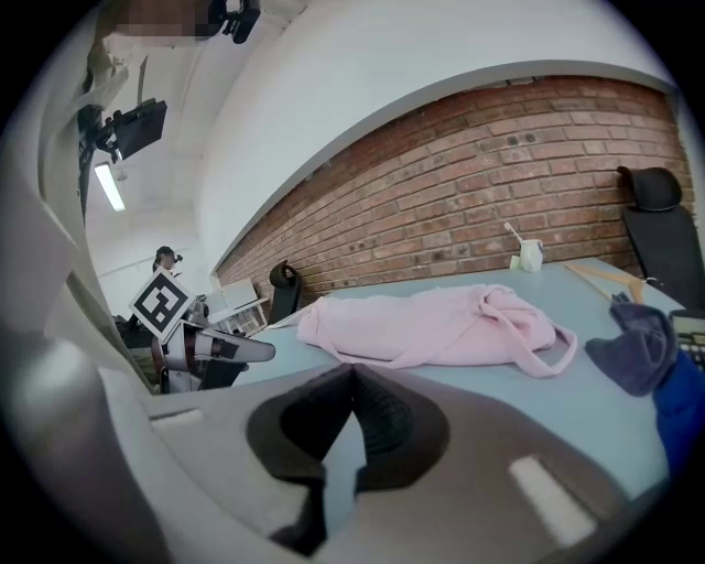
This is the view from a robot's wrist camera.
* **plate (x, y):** Not in view
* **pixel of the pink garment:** (430, 325)
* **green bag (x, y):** No green bag in view
